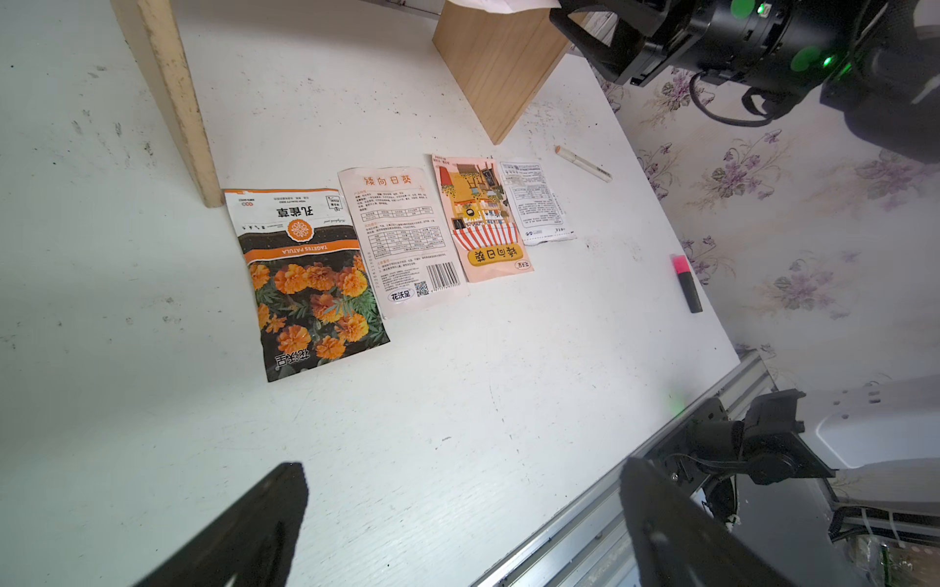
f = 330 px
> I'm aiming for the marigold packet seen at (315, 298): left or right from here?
Left
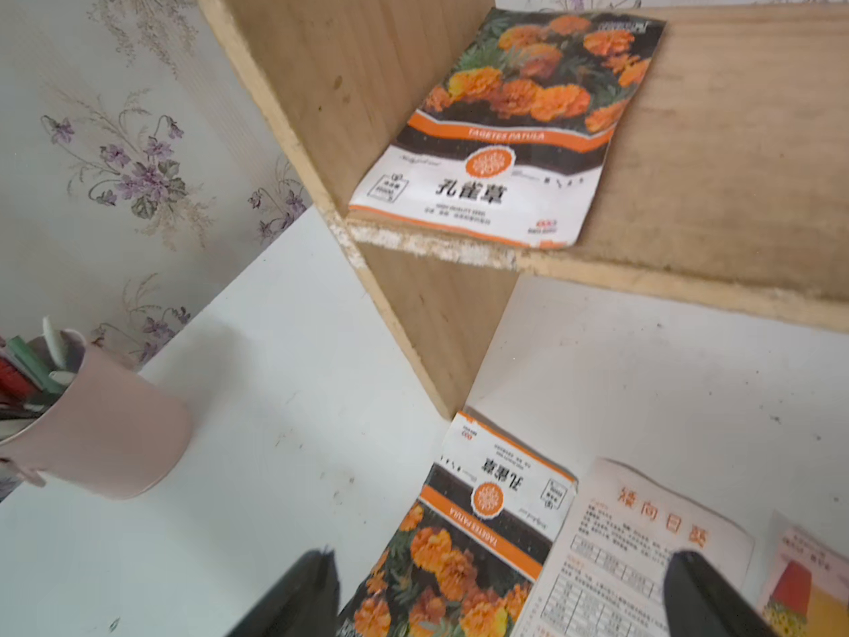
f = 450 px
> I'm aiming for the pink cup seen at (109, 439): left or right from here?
Left
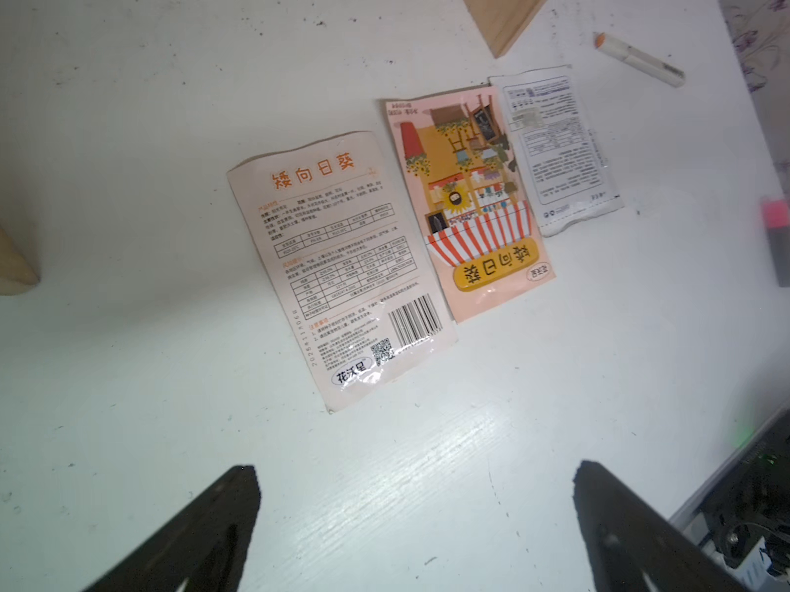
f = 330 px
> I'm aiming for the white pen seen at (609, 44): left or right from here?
Right
